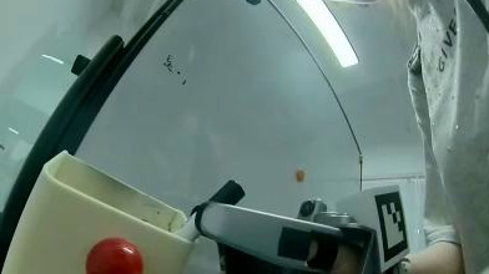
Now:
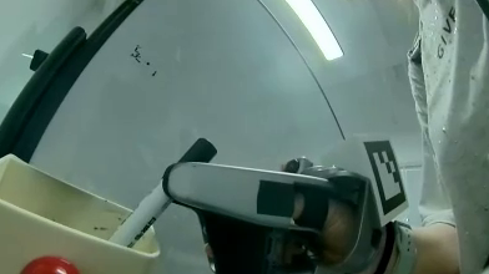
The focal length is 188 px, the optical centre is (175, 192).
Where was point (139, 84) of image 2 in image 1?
[170, 91]
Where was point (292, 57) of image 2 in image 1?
[308, 65]
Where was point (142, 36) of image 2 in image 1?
[173, 46]
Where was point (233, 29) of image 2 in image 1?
[254, 38]
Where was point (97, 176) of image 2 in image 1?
[134, 174]
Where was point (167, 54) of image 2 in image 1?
[195, 63]
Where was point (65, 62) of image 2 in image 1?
[106, 68]
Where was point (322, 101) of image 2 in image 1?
[336, 108]
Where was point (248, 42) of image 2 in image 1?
[267, 52]
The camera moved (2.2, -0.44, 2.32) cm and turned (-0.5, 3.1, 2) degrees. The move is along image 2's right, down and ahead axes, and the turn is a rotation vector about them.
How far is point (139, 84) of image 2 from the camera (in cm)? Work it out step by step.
In image 1: (170, 91)
Lens distortion: too large to triangulate
Depth ≈ 22.2 cm
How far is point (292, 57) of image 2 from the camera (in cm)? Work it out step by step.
In image 1: (308, 65)
Lens distortion: too large to triangulate
Depth ≈ 50.7 cm
